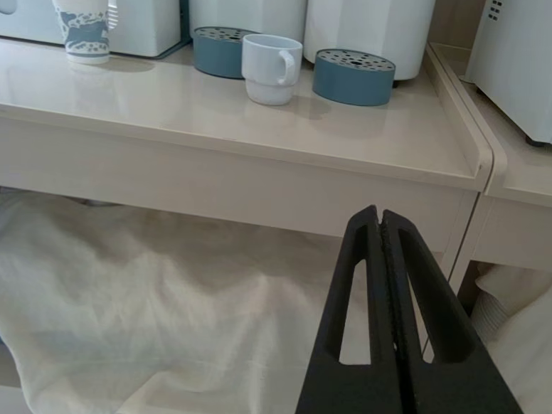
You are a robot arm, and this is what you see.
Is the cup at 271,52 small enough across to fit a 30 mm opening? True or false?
false
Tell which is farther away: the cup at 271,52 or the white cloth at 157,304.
the white cloth
